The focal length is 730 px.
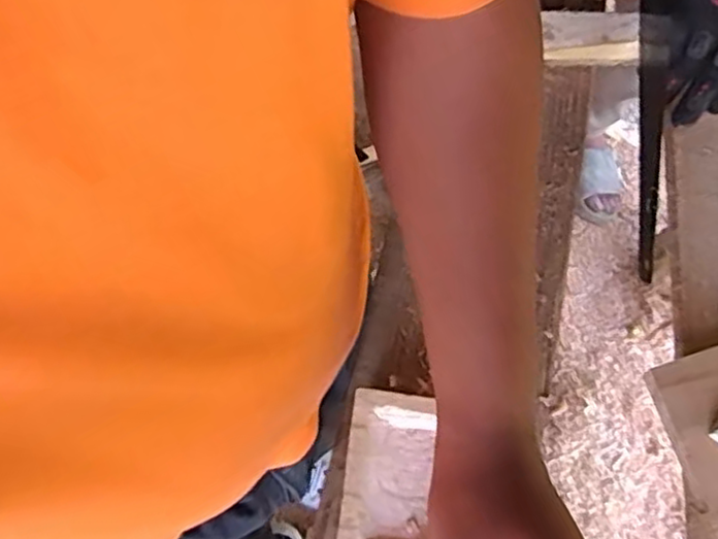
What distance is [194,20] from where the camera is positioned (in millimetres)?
195

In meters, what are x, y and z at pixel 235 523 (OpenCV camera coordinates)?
(-0.076, 0.156, 0.459)

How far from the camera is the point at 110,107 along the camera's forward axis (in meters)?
0.193

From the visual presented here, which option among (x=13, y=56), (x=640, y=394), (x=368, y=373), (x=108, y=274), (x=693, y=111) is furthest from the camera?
(x=640, y=394)

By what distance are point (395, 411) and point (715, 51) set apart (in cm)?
40.1

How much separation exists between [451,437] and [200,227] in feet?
0.555

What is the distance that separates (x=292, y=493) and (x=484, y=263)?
10.22 inches

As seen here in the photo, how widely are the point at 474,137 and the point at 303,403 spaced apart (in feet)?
0.505

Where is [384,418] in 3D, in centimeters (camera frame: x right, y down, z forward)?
(1.8, 10.4, 51.4)

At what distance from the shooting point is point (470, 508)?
12.96 inches

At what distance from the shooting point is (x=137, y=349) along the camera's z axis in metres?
0.242

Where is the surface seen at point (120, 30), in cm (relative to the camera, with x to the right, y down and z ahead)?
(-6.1, -6.1, 18.2)

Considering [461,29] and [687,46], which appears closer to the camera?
[461,29]

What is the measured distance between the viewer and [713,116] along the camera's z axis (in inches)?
25.41

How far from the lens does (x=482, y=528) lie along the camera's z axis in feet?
1.062

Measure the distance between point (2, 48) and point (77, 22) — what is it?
0.75 inches

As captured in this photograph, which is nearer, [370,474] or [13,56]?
[13,56]

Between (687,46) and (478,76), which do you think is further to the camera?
(687,46)

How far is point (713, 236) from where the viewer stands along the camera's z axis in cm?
61.6

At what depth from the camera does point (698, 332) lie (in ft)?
1.916

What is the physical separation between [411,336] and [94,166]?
416 millimetres

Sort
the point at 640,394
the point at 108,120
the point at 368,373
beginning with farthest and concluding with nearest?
the point at 640,394
the point at 368,373
the point at 108,120

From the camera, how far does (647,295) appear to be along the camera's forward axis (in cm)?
142.8
